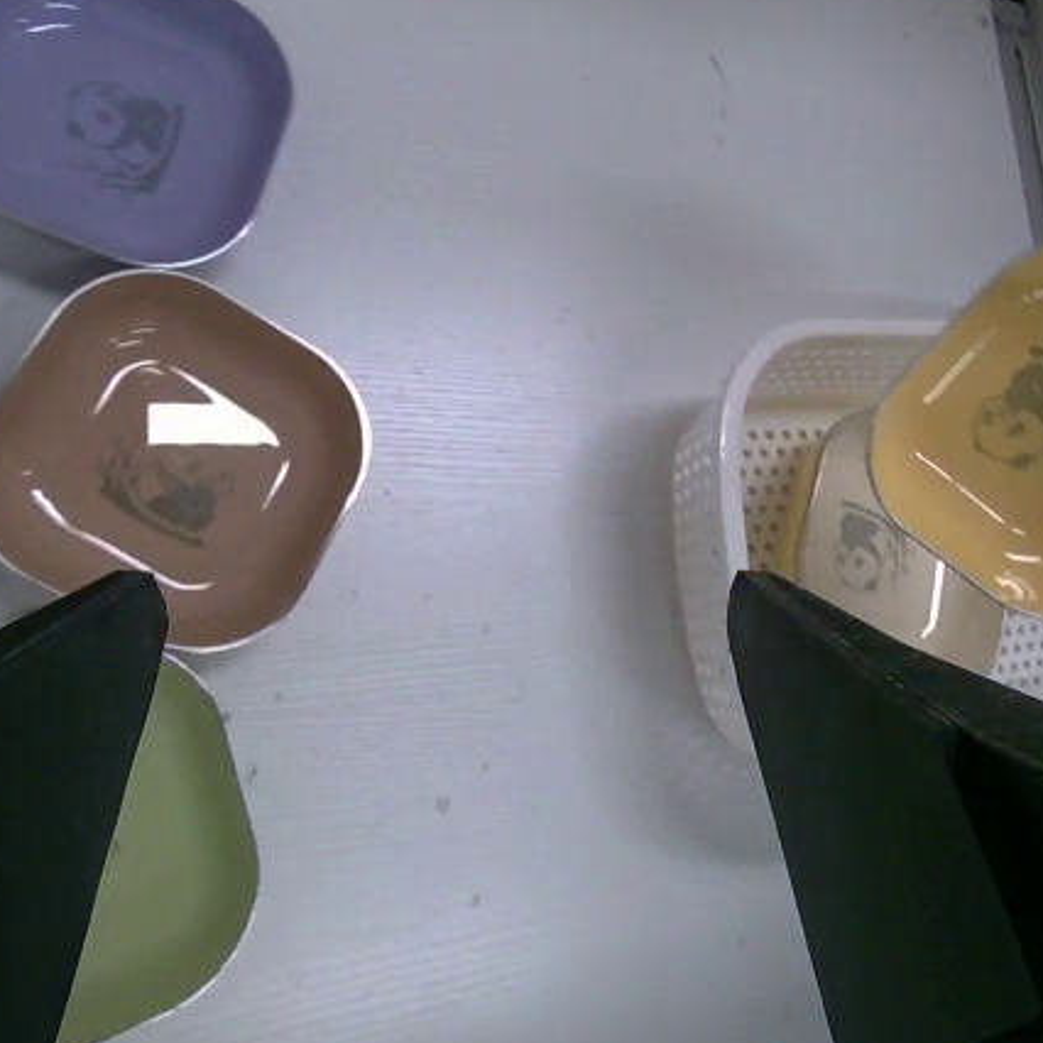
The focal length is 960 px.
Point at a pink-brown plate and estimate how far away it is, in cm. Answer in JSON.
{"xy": [167, 454], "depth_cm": 42.2}
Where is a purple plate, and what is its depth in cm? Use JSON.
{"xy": [106, 99], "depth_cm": 44.1}
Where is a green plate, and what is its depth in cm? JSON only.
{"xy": [192, 865], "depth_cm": 39.2}
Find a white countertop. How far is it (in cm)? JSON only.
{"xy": [525, 179], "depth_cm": 51.9}
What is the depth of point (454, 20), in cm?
52.1
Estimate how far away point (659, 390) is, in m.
0.53
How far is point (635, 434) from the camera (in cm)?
51.6
